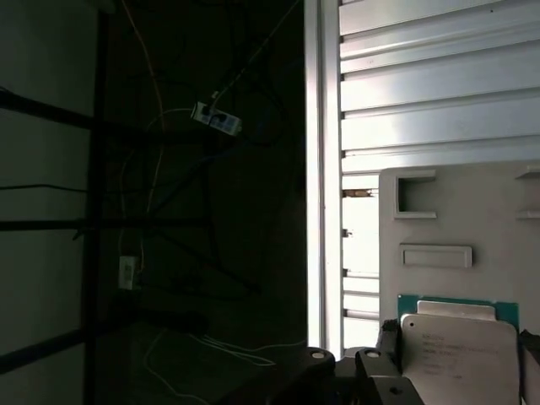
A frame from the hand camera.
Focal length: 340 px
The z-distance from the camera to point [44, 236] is 128.8 cm.
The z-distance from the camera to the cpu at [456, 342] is 12.8 cm.
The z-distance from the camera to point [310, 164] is 31.8 cm.
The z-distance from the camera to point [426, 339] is 13.3 cm.
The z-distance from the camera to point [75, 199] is 143.0 cm.
